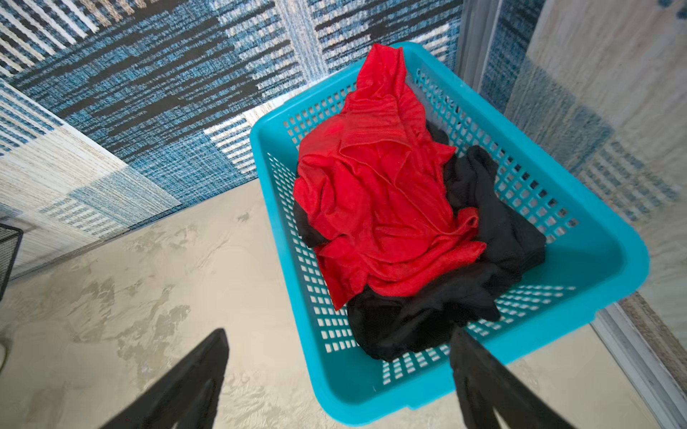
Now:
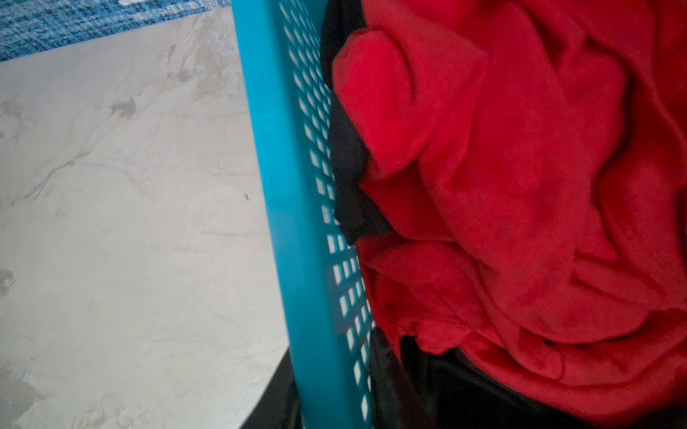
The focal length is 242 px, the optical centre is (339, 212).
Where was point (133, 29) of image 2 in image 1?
[245, 183]
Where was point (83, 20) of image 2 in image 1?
[224, 183]
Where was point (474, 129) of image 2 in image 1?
[387, 192]
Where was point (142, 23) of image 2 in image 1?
[249, 179]
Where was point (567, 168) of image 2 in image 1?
[424, 198]
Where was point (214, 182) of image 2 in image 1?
hidden
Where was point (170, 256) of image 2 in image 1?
[267, 284]
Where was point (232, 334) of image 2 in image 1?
hidden
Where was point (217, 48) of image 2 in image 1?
hidden
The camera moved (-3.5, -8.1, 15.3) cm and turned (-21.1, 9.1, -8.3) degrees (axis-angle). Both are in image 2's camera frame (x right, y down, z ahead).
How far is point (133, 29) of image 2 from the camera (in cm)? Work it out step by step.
Match in image 1: (245, 183)
Lens distortion: small, but non-square pixels can throw off triangulation
Depth by eye ~ 21.4 cm
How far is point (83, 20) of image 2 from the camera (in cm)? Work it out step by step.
Match in image 1: (224, 183)
Lens distortion: small, but non-square pixels can throw off triangulation
Depth by eye ~ 22.1 cm
